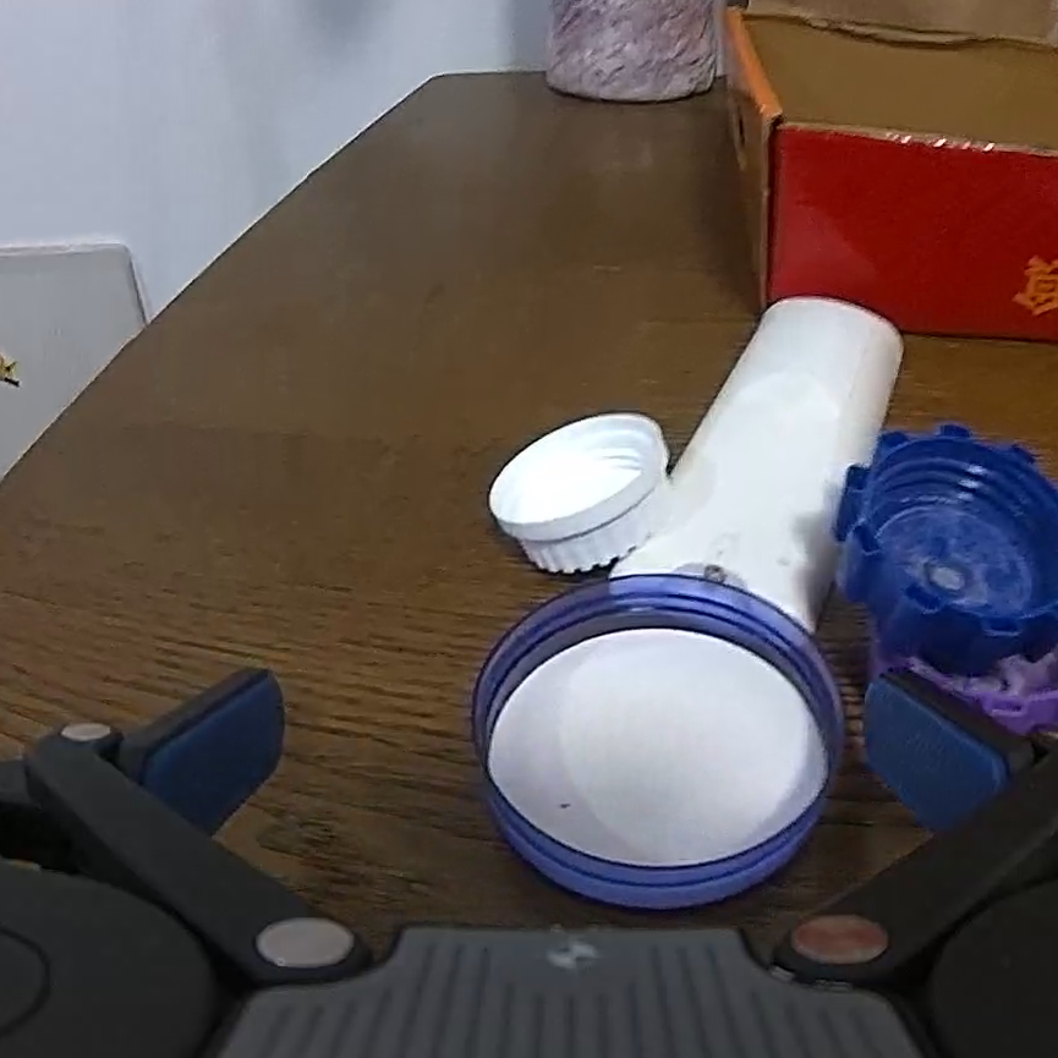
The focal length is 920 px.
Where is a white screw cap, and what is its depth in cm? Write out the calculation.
Pixel: (576, 492)
Edge pixels: (508, 537), (667, 450)
Apparent span = √((667 − 508)² + (537 − 450)²) = 181 px
True span ≈ 4.0 cm
Depth = focal length × true span ÷ apparent span = 920 × 4.0 ÷ 181 = 20.3 cm
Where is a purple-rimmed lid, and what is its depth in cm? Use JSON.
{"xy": [654, 754], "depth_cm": 16.1}
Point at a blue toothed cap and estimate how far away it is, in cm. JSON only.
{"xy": [965, 565], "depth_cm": 16.0}
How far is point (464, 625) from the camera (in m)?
0.200
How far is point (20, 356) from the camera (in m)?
0.902
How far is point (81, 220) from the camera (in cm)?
79.5
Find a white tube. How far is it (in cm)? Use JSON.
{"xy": [782, 456], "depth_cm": 21.6}
